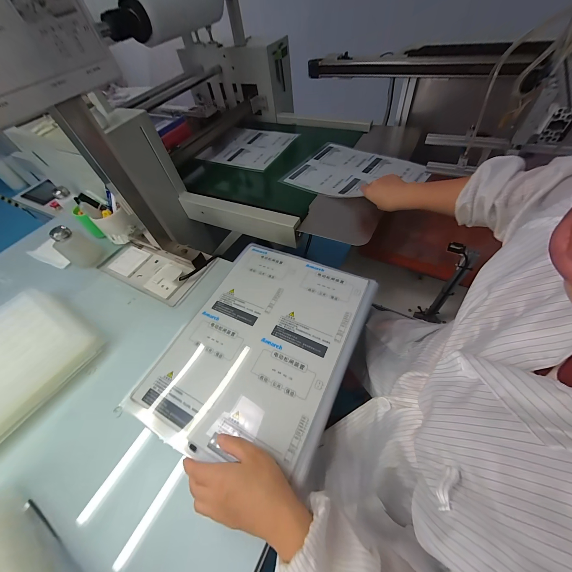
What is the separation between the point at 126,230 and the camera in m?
0.689

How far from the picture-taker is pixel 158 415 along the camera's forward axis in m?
0.363

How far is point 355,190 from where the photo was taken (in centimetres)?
69.0

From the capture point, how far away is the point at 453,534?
0.508 ft

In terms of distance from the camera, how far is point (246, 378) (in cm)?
37.5

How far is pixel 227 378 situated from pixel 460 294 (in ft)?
2.303

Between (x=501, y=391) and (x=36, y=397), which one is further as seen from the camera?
(x=36, y=397)

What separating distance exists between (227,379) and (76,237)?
61.2 centimetres

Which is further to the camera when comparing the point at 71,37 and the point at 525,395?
the point at 71,37

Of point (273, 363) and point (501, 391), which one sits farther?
point (273, 363)

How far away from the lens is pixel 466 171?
1.907 feet

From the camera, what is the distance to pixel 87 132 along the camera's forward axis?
1.418ft

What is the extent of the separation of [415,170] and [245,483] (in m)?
0.844

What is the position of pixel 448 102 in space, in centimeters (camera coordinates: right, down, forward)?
(55.2, -62.4, 81.9)

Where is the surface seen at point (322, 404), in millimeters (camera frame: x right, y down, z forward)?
(52, 171, 348)

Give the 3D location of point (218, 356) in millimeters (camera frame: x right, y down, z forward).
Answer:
(-114, 119, 408)

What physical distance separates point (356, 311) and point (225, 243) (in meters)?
0.592

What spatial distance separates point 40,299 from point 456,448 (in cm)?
77.4

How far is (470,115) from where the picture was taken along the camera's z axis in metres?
0.806

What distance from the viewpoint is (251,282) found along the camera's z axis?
0.490 metres

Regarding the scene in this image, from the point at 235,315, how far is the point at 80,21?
1.745 feet

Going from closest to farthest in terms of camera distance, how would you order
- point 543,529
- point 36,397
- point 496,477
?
point 543,529, point 496,477, point 36,397

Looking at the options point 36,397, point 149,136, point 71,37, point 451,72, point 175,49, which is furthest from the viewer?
point 175,49
